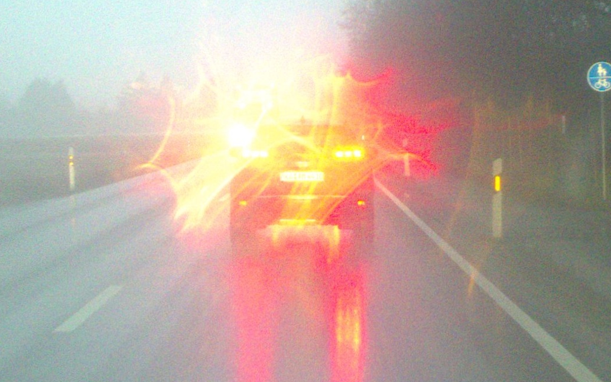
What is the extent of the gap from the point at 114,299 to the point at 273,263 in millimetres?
6552

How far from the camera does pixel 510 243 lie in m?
27.0

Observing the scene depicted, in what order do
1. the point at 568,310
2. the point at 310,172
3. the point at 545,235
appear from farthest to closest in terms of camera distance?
1. the point at 545,235
2. the point at 310,172
3. the point at 568,310

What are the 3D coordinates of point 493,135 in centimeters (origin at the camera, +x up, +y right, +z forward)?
(74, 253, 2719)

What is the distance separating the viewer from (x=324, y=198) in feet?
76.7

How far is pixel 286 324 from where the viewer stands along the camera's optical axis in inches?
923

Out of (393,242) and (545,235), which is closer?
(393,242)

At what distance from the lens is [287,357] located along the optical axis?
76.6 feet

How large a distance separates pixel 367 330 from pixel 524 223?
14.5 ft

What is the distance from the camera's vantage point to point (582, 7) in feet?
135

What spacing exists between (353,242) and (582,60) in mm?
18894

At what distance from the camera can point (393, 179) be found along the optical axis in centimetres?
2340

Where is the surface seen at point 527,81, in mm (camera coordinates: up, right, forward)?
(2218, 4536, 41239)

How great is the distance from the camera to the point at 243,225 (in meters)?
23.4

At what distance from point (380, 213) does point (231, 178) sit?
177 cm

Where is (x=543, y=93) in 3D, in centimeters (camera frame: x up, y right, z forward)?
(198, 488, 4132)

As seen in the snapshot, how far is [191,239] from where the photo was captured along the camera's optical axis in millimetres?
23488

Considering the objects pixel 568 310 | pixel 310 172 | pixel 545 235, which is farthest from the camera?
pixel 545 235

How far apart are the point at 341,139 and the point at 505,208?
4.42 m

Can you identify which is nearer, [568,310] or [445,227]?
[568,310]

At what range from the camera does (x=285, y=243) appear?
2340 centimetres

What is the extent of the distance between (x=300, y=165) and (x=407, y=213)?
1354mm

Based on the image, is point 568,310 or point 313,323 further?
point 313,323
